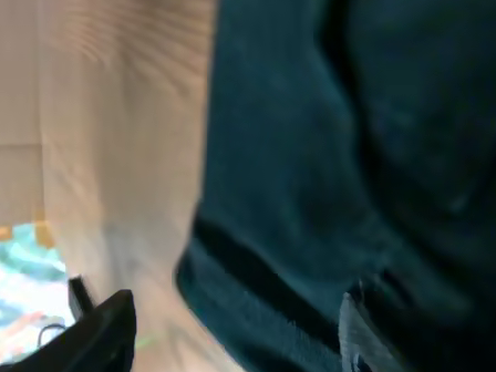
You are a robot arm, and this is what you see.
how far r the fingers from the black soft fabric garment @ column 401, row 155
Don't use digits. ninety-two millimetres
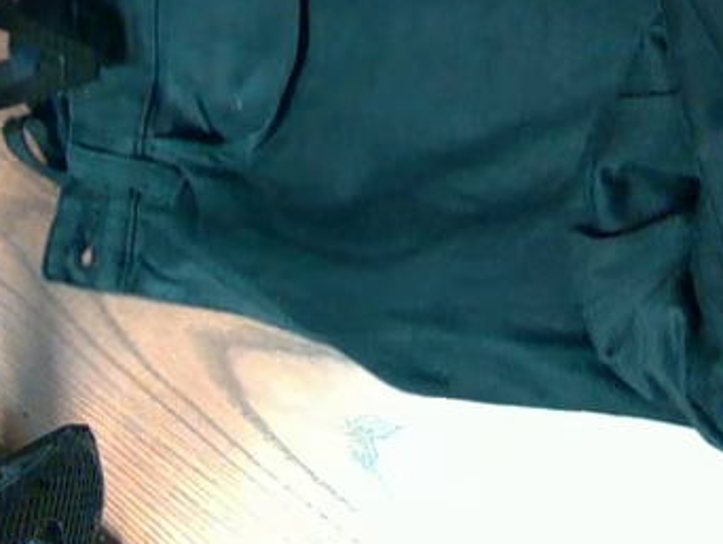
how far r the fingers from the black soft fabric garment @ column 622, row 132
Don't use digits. one hundred sixty-three millimetres
